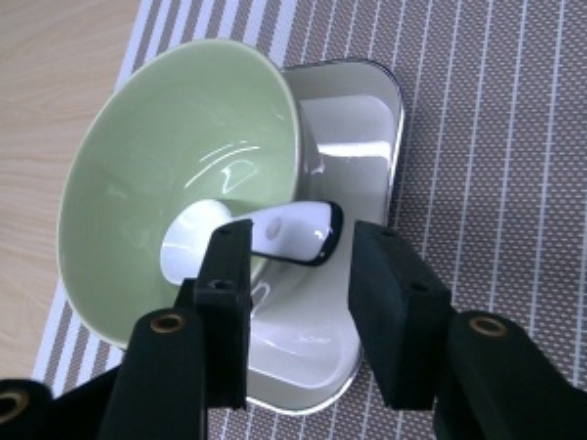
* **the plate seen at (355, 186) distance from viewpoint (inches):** 7.6
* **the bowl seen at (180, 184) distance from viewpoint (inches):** 8.3
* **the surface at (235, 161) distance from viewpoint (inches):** 8.2
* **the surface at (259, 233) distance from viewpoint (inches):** 4.0
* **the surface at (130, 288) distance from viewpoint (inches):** 7.2
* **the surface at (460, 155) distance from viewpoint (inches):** 7.0
